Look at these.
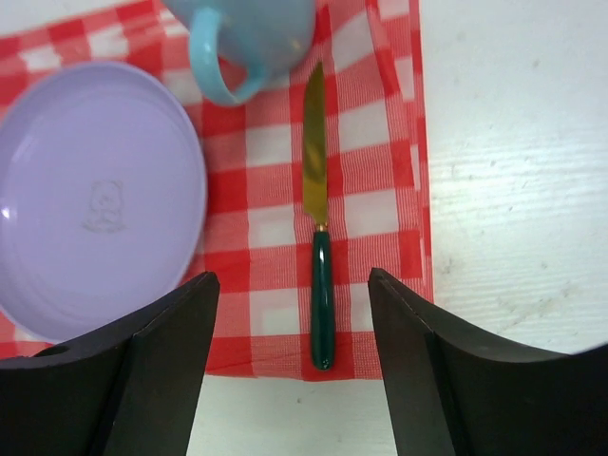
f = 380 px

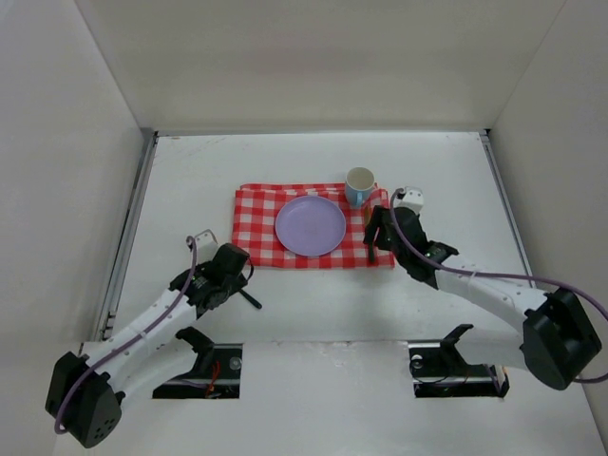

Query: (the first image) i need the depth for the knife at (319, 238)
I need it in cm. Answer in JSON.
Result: {"estimate_cm": 22.5}
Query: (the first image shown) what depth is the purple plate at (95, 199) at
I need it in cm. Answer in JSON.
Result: {"estimate_cm": 27.8}
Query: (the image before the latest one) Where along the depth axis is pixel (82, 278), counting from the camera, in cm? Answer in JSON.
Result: {"estimate_cm": 27.5}
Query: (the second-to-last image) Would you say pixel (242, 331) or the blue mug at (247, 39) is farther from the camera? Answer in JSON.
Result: {"estimate": "pixel (242, 331)"}
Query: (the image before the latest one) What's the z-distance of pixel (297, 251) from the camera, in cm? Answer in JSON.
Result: {"estimate_cm": 23.4}
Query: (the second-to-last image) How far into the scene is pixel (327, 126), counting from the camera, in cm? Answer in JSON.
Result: {"estimate_cm": 23.5}
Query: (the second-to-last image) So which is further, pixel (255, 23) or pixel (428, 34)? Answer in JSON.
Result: {"estimate": "pixel (428, 34)"}
